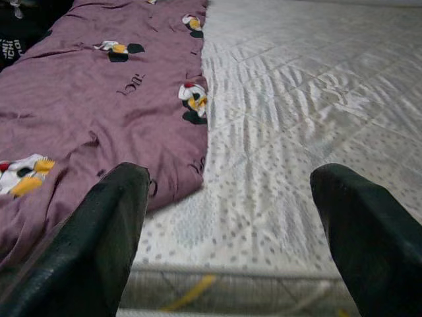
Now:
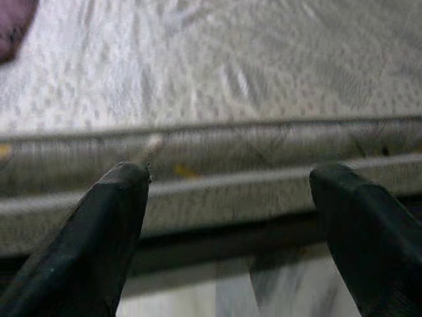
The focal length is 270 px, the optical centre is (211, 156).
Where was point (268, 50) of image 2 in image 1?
[410, 186]
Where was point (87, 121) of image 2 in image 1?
[266, 258]
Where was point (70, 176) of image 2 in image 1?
[250, 304]
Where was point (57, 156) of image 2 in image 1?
[245, 288]
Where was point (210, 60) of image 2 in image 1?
hidden
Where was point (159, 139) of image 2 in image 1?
[327, 285]
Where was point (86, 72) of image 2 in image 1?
[255, 204]
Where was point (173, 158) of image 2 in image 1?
[336, 301]
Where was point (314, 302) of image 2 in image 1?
out of view
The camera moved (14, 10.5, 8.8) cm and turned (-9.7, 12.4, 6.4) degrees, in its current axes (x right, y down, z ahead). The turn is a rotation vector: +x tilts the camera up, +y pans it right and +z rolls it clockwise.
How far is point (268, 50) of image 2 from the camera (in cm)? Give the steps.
Same point in image 1: (410, 186)
Lens distortion: small
Corrected for the turn = (410, 186) rotated by (9.7, -12.4, -6.4) degrees = (331, 123)
Disparity in y = 123 − 50 = 73 px
Pixels from centre = 123 − 156 = -33 px
Depth = (focal length × move down − pixels from centre × move ahead) ÷ disparity = (270 × 10.5 − (-33) × 8.8) ÷ 73 = (2835 − (-290.4)) ÷ 73 = 3125.4 ÷ 73 = 42.8 cm
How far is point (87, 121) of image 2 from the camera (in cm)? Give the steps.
Same point in image 1: (266, 258)
Lens distortion: small
Corrected for the turn = (266, 258) rotated by (9.7, -12.4, -6.4) degrees = (213, 204)
Disparity in x = 213 − 87 = 126 px
Pixels from centre = 213 − 211 = 2 px
Depth = (focal length × move right − pixels from centre × move ahead) ÷ disparity = (270 × 14 − 2 × 8.8) ÷ 126 = (3780 − 17.6) ÷ 126 = 3762.4 ÷ 126 = 29.9 cm
